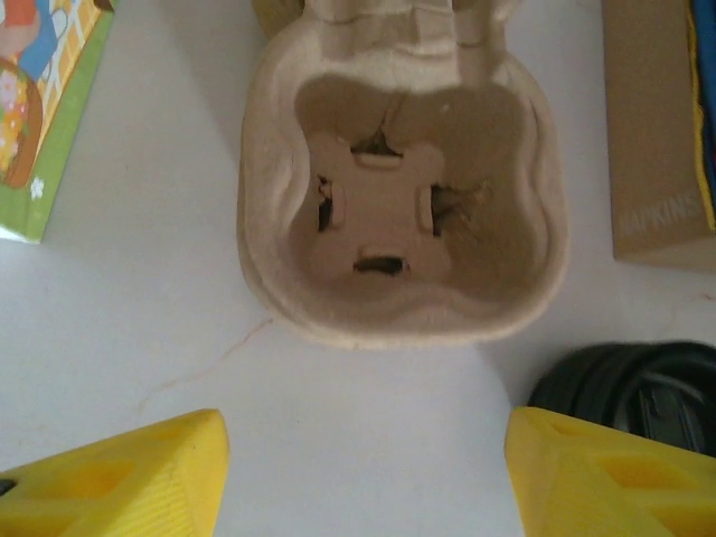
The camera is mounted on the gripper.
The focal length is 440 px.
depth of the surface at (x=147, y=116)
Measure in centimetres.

19.9

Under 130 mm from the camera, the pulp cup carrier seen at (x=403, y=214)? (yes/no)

No.

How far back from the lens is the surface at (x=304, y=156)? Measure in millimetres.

130

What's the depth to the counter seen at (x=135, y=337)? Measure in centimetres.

18.4

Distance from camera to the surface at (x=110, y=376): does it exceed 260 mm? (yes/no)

No.

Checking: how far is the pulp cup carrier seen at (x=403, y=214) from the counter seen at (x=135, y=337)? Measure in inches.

4.8

